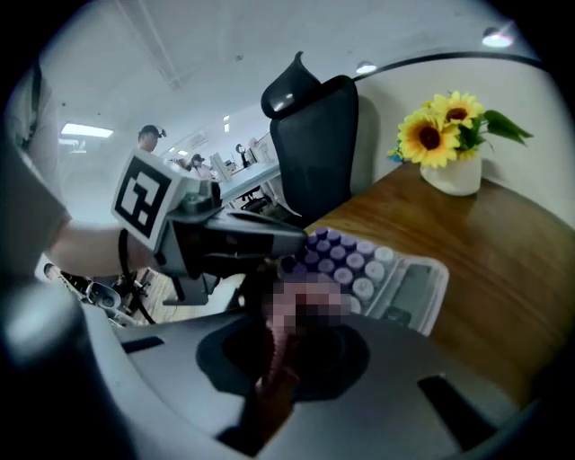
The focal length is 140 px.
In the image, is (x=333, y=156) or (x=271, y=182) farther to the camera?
(x=271, y=182)

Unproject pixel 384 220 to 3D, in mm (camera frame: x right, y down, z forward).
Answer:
(141, -17, 178)

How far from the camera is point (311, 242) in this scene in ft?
0.53

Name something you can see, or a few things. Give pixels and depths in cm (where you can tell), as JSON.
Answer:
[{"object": "cloth", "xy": [272, 355]}, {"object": "calculator", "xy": [378, 275], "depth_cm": 10.2}]

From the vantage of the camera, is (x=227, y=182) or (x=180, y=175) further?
(x=227, y=182)

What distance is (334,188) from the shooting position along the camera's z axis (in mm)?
461

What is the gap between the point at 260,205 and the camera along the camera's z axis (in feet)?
2.47

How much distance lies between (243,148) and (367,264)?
244.7 cm

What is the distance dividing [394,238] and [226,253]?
0.19 meters

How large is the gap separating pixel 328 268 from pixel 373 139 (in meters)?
0.47

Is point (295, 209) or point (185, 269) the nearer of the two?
point (185, 269)

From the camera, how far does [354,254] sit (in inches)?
4.96

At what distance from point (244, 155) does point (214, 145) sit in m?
2.40

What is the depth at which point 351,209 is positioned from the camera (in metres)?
0.23

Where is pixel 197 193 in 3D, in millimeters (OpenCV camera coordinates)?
(-90, -37, 115)

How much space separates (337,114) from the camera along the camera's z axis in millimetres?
312

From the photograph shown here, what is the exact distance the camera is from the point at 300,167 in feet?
1.90

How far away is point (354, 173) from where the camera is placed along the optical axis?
512 millimetres
